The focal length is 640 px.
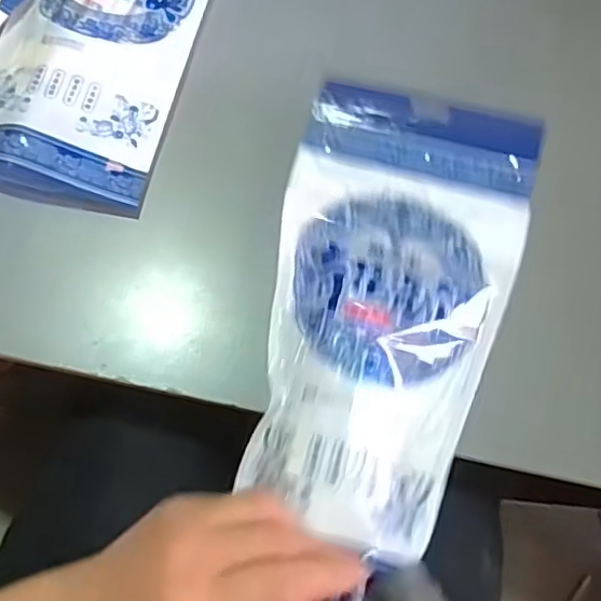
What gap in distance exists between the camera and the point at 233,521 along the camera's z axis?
0.30 meters

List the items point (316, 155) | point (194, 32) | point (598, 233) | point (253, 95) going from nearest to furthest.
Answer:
point (316, 155) → point (194, 32) → point (598, 233) → point (253, 95)

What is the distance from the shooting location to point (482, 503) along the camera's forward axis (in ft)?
1.68

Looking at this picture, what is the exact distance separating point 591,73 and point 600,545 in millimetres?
720

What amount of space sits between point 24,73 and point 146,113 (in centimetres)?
8.8

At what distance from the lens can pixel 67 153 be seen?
16.51 inches

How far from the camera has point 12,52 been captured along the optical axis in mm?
440

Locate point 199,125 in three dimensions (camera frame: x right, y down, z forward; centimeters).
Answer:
(-9.2, -16.0, 56.2)

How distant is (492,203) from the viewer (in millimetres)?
415

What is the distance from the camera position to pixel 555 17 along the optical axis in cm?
54.7

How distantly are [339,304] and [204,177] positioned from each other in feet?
0.83

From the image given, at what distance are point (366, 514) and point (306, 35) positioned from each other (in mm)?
413

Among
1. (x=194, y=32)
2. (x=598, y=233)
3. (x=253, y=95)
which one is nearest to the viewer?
(x=194, y=32)

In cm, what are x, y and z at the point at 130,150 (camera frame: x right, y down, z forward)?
(-12.1, -10.7, 43.7)

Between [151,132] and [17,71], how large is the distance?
104 mm

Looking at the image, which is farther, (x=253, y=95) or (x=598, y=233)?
(x=253, y=95)

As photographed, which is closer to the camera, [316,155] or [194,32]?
[316,155]

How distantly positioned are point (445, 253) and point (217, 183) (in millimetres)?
254

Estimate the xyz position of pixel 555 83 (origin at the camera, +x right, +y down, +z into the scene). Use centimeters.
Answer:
(21.7, -18.9, 55.1)

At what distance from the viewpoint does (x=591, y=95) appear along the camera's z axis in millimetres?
540

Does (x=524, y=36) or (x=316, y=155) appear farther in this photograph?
(x=524, y=36)

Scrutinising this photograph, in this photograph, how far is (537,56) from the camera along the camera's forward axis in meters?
0.55

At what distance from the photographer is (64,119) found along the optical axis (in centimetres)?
41.9
